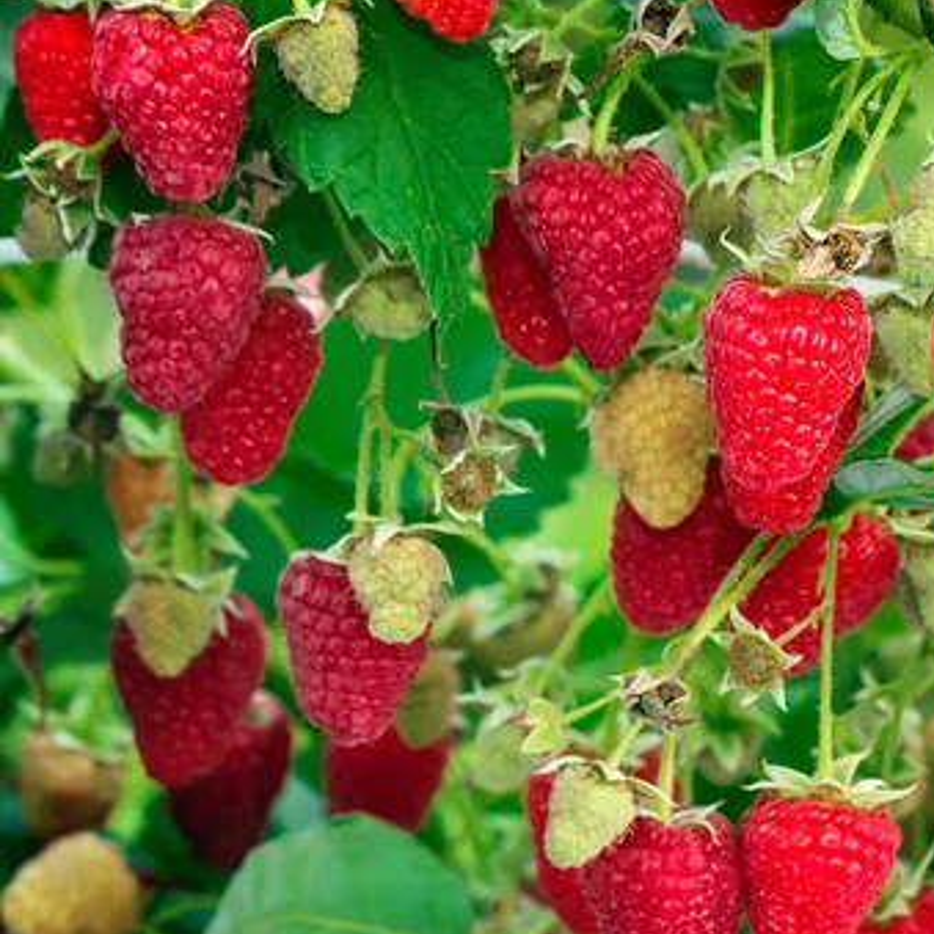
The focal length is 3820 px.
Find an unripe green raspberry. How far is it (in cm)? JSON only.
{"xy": [320, 56], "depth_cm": 45.5}
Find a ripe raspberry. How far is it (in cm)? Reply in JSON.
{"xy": [604, 243], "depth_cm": 46.9}
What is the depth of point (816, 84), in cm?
55.4
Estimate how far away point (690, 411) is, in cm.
47.5
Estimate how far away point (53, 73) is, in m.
0.485
